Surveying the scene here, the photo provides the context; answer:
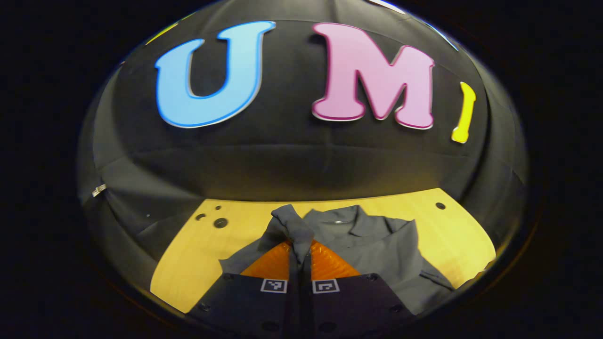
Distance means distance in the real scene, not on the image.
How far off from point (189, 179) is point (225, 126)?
0.28 meters

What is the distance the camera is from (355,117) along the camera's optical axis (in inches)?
11.62

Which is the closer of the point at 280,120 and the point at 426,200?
the point at 280,120

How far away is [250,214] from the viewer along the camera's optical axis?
0.46 m

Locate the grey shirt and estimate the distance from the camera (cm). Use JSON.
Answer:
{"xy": [377, 244], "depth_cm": 32.1}

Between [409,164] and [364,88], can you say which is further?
[409,164]

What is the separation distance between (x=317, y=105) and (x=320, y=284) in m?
0.32

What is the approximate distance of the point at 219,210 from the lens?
472 mm

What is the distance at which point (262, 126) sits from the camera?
1.030 feet

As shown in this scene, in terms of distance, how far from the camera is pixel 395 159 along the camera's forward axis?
1.238 ft

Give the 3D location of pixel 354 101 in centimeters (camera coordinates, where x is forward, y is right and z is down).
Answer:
(27.1, 11.2, -17.2)

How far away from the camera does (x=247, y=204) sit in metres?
0.51

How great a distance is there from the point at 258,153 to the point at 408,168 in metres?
0.46

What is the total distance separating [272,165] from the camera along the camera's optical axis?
1.278 feet

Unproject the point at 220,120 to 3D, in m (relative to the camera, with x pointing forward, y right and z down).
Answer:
(0.290, -0.185, -0.138)

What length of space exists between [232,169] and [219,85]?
25.9 centimetres

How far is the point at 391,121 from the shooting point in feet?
0.97

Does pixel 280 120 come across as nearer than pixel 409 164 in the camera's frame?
Yes
